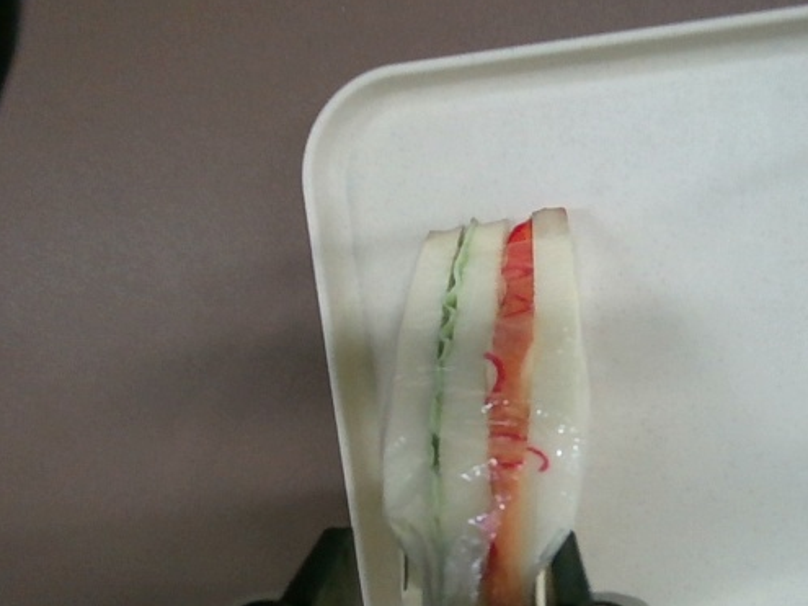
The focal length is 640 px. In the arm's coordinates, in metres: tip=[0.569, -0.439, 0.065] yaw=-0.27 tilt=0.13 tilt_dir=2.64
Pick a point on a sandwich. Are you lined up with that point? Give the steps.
Sandwich: pixel (487, 446)
Where the gripper would land: (452, 557)
Offset right in the picture ~ 0.012 m
Offset up in the picture ~ 0.033 m
Picture right, in the arm's axes = (cos(yaw), sin(yaw)) = (cos(-0.27), sin(-0.27)) = (0.964, -0.267)
Picture up, in the arm's axes = (-sin(yaw), cos(yaw)) = (0.267, 0.964)
Move = offset right * picture right + offset up * picture up = 0.012 * (0.964, -0.267) + 0.033 * (0.267, 0.964) = (0.020, 0.029) m
Goal = tip + move = (0.569, -0.439) + (0.020, 0.029) = (0.589, -0.410) m
Length of the move = sqrt(0.020**2 + 0.029**2) = 0.035 m
Lined up (within 0.02 m)? 0.035 >= 0.02, so no
